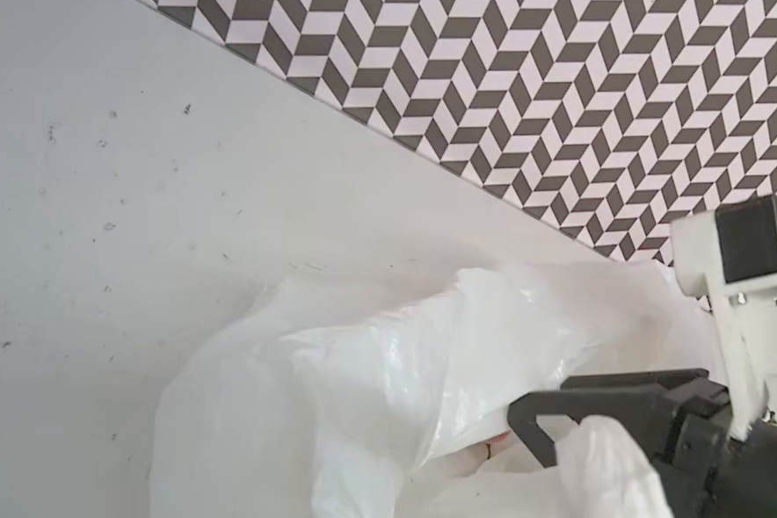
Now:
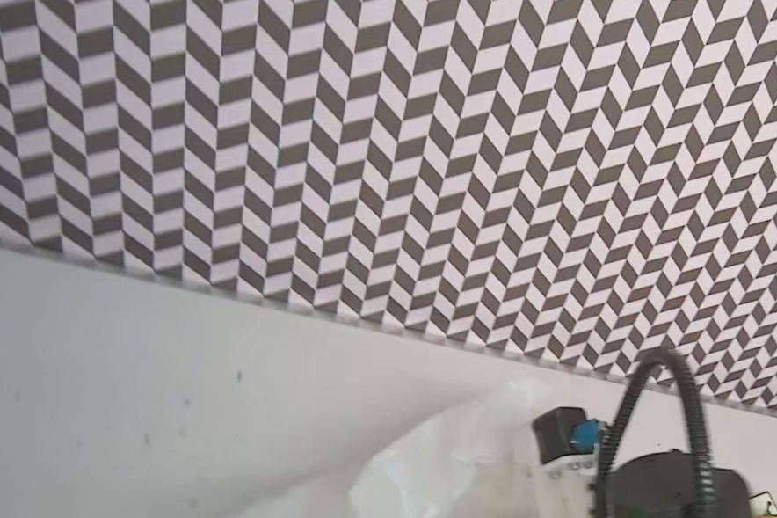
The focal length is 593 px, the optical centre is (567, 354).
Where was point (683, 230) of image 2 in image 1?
[729, 99]
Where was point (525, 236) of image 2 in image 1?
[555, 56]
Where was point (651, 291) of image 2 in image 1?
[677, 167]
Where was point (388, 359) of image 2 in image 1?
[376, 160]
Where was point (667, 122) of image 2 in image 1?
out of view
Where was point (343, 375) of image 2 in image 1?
[320, 157]
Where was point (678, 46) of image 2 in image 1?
out of view
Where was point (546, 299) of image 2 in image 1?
[563, 145]
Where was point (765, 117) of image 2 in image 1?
out of view
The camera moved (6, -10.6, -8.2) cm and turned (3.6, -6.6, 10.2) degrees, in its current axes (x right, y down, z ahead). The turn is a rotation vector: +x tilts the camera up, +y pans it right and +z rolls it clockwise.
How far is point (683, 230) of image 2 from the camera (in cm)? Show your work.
Match in image 1: (729, 99)
Lens distortion: small, but non-square pixels can throw off triangulation
Estimated depth ≈ 69.3 cm
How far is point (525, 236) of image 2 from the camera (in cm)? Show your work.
Match in image 1: (555, 56)
Lens distortion: small, but non-square pixels can throw off triangulation
Estimated depth ≈ 65.7 cm
